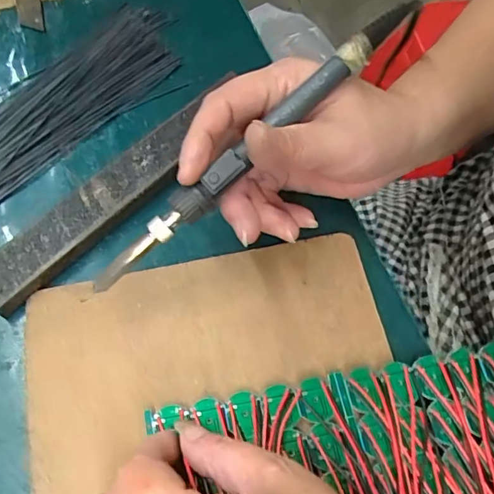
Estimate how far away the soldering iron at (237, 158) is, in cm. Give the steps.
Edge pixels: (94, 289), (419, 2)
Physical size across the line of sight ≈ 20.6 cm
Apparent size = √((419 − 94)² + (289 − 2)²) = 434 px
Focal length ≈ 490 px
Depth = focal length × physical size / apparent size = 490 × 20.6 / 434 = 23.3 cm
